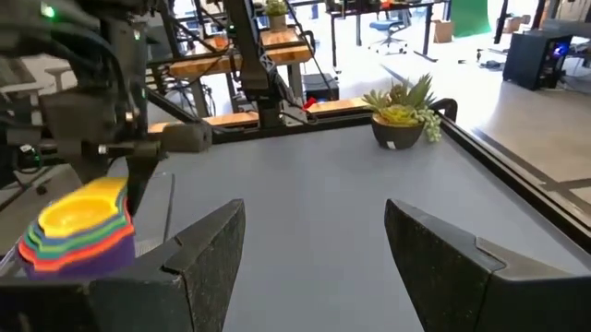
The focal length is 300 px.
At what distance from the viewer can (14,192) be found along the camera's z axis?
9.557 feet

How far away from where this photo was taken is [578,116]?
2.355 meters

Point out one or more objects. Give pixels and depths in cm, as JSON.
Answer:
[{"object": "dark worktop", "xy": [332, 194], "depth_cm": 49.2}, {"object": "small potted plant", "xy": [402, 115], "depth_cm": 55.5}]

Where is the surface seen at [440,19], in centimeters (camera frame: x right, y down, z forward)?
(203.6, -199.7, 410.5)

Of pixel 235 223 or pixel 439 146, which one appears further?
pixel 439 146

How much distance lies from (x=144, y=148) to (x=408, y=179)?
39.8 cm

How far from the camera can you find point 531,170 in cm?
182.3

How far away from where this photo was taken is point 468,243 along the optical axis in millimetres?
72

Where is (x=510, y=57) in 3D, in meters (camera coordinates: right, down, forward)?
(2.258, -1.115, 3.096)

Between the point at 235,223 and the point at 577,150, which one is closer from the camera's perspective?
the point at 235,223

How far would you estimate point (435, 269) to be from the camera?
78mm

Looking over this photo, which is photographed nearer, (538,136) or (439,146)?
(439,146)

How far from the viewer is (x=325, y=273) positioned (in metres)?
0.356

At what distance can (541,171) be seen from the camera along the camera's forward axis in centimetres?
181.4

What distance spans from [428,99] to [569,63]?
12.073 ft

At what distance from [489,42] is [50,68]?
5.063 meters

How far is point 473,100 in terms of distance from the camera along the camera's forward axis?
2942 millimetres

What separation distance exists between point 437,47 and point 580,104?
7.837ft
